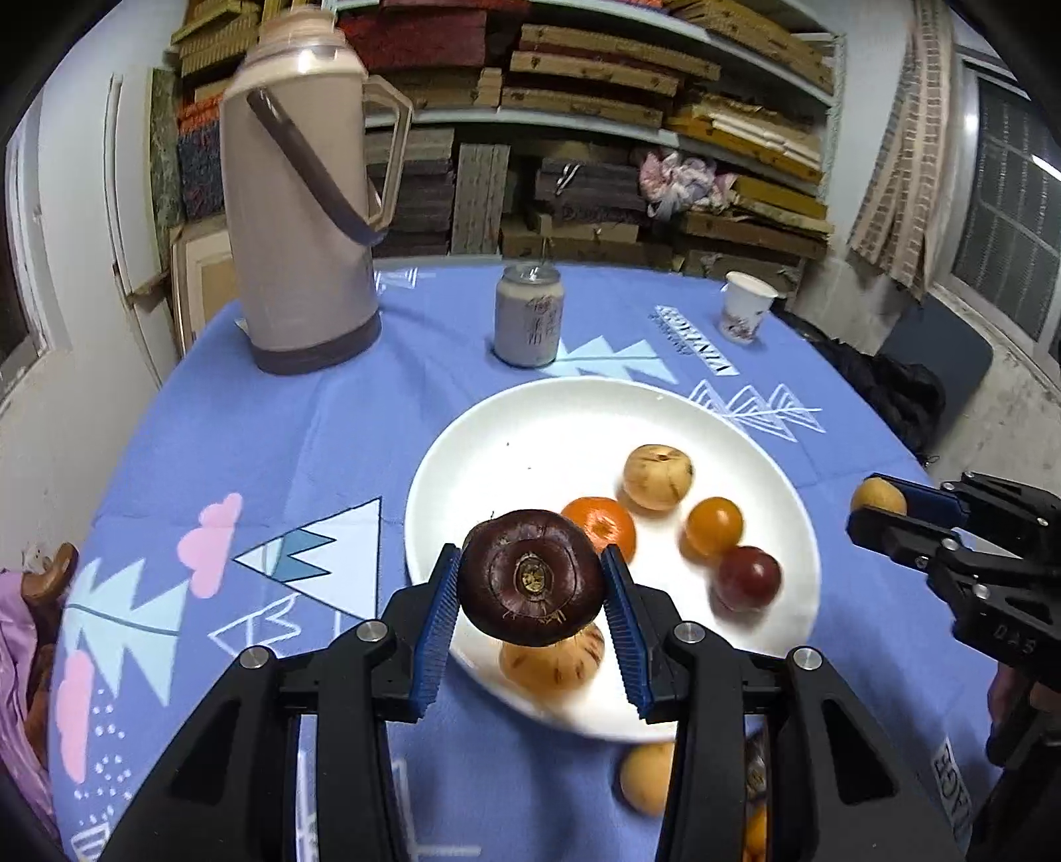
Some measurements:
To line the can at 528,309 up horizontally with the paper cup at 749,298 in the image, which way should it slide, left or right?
right
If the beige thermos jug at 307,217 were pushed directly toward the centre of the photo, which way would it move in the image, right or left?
right
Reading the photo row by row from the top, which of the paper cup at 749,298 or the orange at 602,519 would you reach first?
the paper cup
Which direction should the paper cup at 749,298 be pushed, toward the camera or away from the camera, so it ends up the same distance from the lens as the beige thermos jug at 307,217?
toward the camera
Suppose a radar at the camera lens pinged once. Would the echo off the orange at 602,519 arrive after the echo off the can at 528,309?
no
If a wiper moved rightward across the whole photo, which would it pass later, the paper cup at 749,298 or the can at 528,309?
the paper cup
